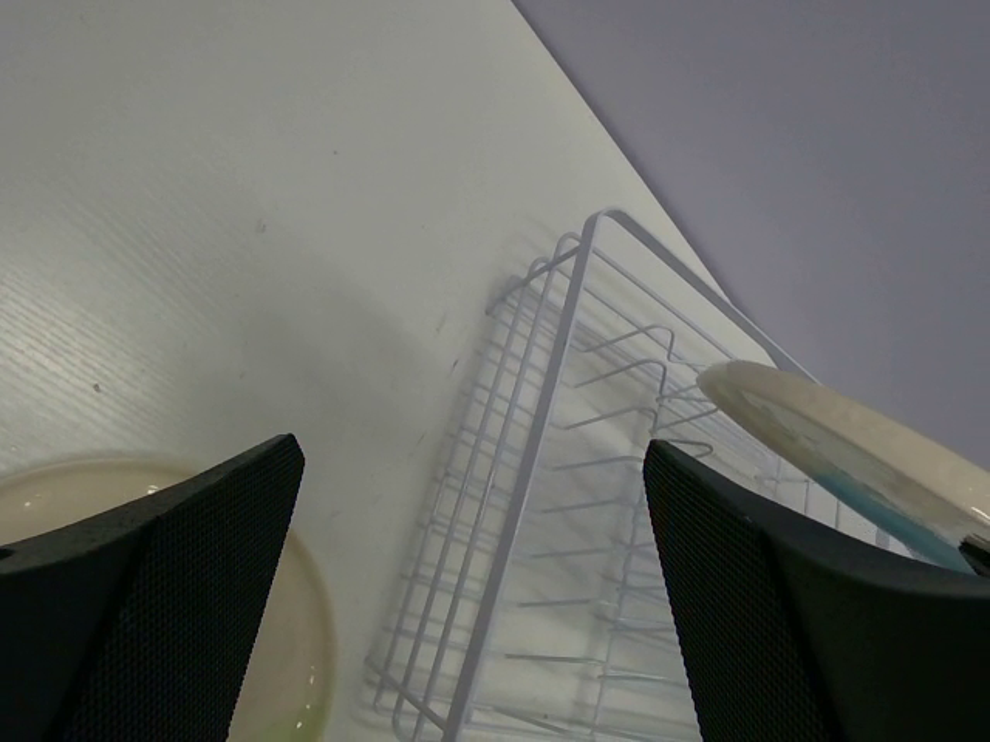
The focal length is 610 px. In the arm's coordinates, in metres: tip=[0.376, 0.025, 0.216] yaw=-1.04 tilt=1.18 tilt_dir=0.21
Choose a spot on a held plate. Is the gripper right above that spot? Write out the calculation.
Held plate: pixel (851, 449)
Going straight down, the gripper lands at: (239, 465)
Error right in the image ≈ 0.160 m
Error up in the image ≈ 0.007 m
Image right, in the arm's axes = (cos(yaw), sin(yaw)) = (cos(-1.04), sin(-1.04)) = (0.506, -0.862)
Image up, in the arm's axes = (-sin(yaw), cos(yaw)) = (0.862, 0.506)
Move = error right * image right + error up * image up = 0.160 * (0.506, -0.862) + 0.007 * (0.862, 0.506) = (0.087, -0.134) m
New position = tip + move = (0.376, 0.025) + (0.087, -0.134) = (0.463, -0.109) m
Length of the move = sqrt(0.087^2 + (-0.134)^2) = 0.160 m
Lined up (within 0.02 m)? 0.160 >= 0.02, so no
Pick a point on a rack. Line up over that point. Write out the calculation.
Rack: pixel (542, 464)
Going straight down, the gripper lands at: (239, 465)
Error right in the image ≈ 0.205 m
Error up in the image ≈ 0.008 m
Image right, in the arm's axes = (cos(yaw), sin(yaw)) = (cos(-1.04), sin(-1.04)) = (0.506, -0.862)
Image up, in the arm's axes = (-sin(yaw), cos(yaw)) = (0.862, 0.506)
Move = error right * image right + error up * image up = 0.205 * (0.506, -0.862) + 0.008 * (0.862, 0.506) = (0.111, -0.173) m
New position = tip + move = (0.376, 0.025) + (0.111, -0.173) = (0.487, -0.148) m
Length of the move = sqrt(0.111^2 + (-0.173)^2) = 0.206 m
Lined up before the move (within 0.02 m)? 0.206 >= 0.02, so no
